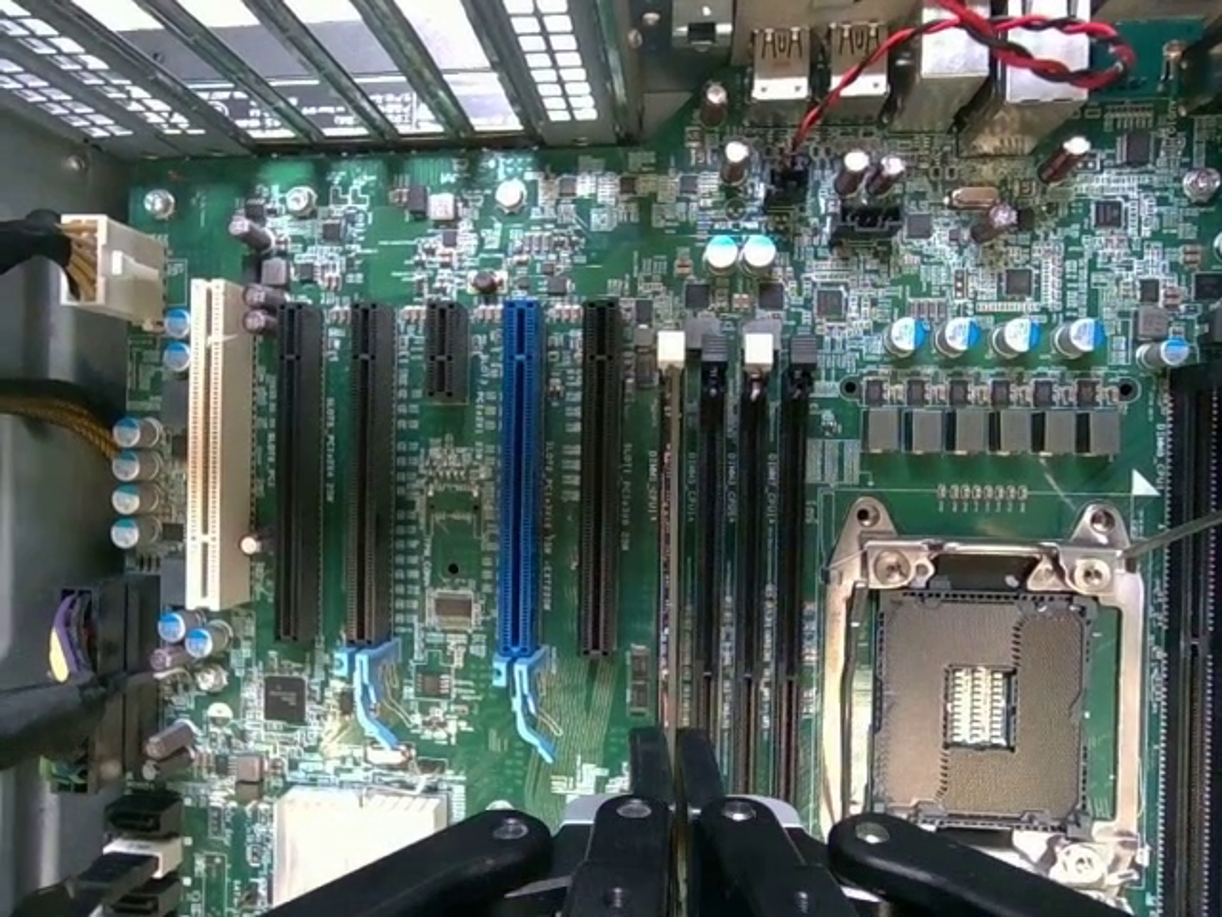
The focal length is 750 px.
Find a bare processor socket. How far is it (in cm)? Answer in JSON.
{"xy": [984, 671], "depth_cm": 18.7}
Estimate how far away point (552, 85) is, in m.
0.167
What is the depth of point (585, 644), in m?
0.191
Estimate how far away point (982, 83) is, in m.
0.165
